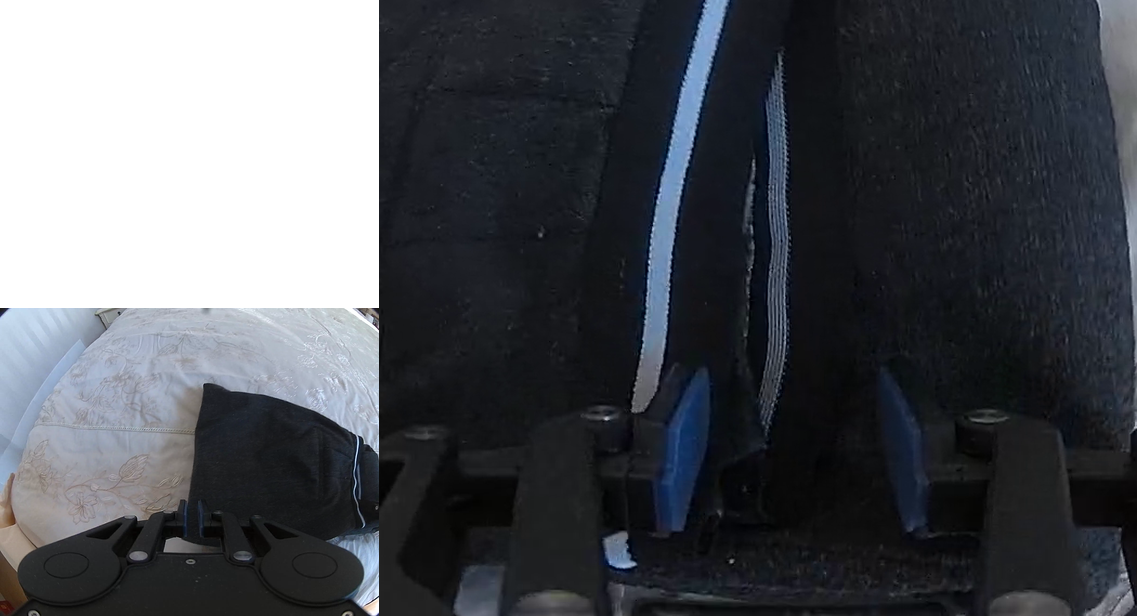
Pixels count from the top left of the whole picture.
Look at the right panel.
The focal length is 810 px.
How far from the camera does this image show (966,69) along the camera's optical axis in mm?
174

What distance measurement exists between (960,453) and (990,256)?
0.076m

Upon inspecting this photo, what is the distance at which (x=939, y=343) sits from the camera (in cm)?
16.2

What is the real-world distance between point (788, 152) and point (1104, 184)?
0.233ft

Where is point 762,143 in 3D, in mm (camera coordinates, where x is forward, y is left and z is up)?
(164, -1, 34)

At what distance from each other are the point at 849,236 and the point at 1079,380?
5.6 cm

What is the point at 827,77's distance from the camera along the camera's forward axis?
0.567 feet

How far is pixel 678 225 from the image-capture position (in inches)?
6.20

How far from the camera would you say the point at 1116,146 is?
173mm

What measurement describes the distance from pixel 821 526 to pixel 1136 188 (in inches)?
4.28

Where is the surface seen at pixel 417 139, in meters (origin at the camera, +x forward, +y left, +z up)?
(0.180, 0.084, 0.039)

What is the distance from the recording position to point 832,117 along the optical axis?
17.0 centimetres

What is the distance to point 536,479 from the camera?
0.268 feet

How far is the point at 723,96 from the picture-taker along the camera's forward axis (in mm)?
162

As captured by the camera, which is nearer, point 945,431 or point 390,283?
point 945,431

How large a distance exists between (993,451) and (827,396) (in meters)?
0.064

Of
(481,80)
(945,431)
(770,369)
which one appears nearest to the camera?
(945,431)

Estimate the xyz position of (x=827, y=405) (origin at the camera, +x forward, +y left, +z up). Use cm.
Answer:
(15.3, -1.3, -1.9)

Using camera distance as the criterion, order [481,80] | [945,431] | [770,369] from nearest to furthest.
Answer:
[945,431], [770,369], [481,80]

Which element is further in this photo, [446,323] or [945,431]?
[446,323]

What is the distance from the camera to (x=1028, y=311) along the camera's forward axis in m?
0.158

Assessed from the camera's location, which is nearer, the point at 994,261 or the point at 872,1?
the point at 994,261
